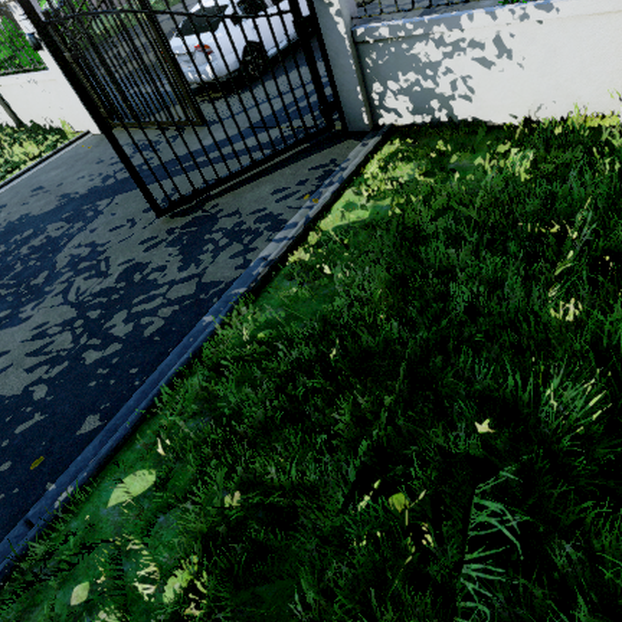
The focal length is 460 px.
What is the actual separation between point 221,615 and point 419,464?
4.21 feet

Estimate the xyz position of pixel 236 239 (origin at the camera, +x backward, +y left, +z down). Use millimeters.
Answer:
(-5134, 801, -808)

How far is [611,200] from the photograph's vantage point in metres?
3.49

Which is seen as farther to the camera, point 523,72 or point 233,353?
point 523,72

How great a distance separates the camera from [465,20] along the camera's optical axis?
4484mm

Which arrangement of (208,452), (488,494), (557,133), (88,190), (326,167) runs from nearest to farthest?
(488,494), (208,452), (557,133), (326,167), (88,190)

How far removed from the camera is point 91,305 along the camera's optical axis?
5.08 meters

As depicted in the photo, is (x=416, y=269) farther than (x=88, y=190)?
No

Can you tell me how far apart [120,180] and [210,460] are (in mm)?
5625

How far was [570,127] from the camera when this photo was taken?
460 cm

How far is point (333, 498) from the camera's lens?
8.93 feet

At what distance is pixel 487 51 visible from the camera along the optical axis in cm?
460

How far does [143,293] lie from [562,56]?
4922 mm

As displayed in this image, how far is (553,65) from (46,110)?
10.3 m

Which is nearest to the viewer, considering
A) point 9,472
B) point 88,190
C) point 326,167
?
point 9,472

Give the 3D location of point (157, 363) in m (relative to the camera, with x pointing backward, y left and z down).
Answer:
(-4.16, 1.30, 0.43)

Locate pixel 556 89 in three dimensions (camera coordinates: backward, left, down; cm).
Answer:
(-451, -261, -235)

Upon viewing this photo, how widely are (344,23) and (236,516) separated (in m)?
5.17

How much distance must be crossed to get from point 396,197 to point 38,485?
389 cm

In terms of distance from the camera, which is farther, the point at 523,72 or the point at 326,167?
the point at 326,167

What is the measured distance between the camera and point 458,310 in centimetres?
333

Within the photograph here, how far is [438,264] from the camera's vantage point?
12.6 ft

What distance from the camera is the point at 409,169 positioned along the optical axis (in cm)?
505
